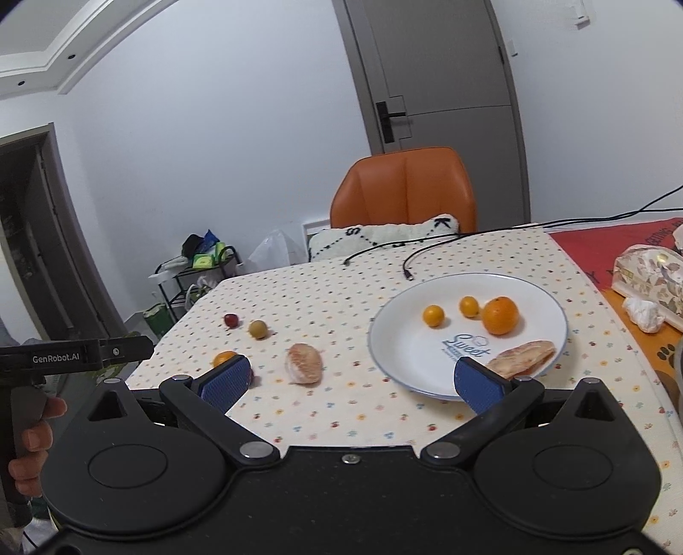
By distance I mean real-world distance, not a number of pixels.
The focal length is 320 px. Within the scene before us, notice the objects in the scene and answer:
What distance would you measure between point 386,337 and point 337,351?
0.07 meters

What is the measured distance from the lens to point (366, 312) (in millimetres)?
436

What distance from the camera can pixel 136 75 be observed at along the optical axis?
4.923ft

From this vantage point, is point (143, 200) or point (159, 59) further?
point (143, 200)

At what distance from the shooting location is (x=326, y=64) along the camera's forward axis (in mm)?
1454

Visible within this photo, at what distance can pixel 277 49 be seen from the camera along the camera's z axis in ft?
4.68

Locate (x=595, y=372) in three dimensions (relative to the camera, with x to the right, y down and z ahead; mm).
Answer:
(233, 86, 229)

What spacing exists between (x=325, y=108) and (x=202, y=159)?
848 millimetres

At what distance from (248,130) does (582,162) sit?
5.682 ft

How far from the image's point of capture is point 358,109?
1.56 meters

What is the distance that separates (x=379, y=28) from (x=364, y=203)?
115.1cm

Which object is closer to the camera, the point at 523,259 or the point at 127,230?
the point at 523,259

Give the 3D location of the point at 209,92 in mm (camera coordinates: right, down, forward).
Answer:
(-872, -1169, 1566)

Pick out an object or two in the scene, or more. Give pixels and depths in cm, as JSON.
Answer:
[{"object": "plate", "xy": [393, 337], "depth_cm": 34.2}]

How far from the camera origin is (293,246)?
5.955 feet

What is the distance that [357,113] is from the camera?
1.57 m

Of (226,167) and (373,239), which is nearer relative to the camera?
(373,239)

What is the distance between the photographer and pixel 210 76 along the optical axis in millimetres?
1518
